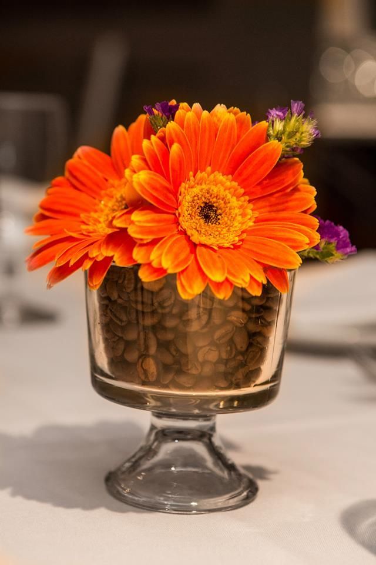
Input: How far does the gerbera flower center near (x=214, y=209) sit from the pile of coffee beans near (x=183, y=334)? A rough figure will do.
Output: ~2 inches
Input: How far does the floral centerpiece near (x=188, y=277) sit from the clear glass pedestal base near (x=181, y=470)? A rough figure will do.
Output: ~5 inches
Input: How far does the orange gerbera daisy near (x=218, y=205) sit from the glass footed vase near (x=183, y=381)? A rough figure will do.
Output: ~3 inches
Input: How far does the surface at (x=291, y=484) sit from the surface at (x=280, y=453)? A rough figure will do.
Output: ~2 inches
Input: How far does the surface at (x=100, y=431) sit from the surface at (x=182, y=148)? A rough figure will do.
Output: ~9 inches
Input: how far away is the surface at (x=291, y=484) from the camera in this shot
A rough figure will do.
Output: ~27 inches
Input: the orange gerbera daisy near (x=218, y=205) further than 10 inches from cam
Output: Yes
